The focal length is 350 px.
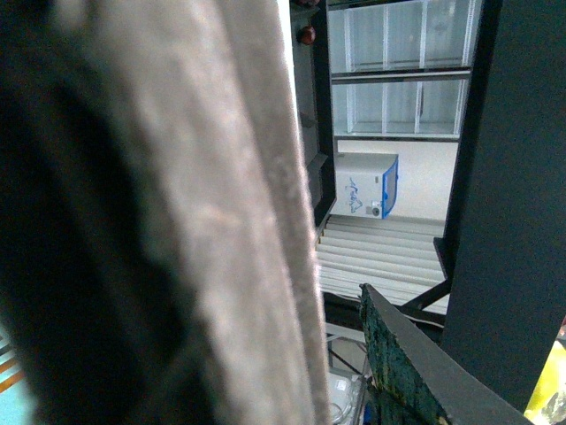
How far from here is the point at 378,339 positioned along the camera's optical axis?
0.278 ft

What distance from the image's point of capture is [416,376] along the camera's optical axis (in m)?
0.067

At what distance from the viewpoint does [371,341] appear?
90 millimetres

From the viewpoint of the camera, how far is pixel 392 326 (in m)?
0.079

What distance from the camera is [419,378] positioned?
6.6cm

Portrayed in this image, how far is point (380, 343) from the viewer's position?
0.084m

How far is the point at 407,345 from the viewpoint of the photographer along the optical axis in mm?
73

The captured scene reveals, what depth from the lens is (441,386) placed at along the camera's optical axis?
0.063 metres

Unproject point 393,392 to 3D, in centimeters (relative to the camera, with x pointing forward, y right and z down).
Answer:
(7.8, 2.5, 3.9)

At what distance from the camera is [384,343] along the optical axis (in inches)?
3.22
